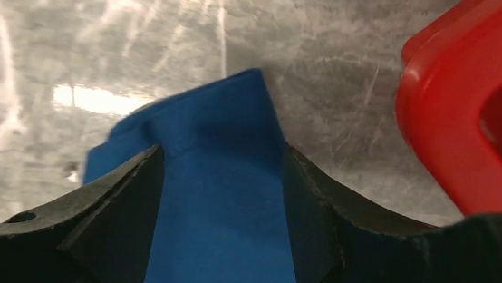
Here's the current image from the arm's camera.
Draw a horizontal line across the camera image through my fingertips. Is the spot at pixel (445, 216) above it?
no
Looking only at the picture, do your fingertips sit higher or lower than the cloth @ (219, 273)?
higher
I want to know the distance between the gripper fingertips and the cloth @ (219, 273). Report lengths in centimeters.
8.7 cm
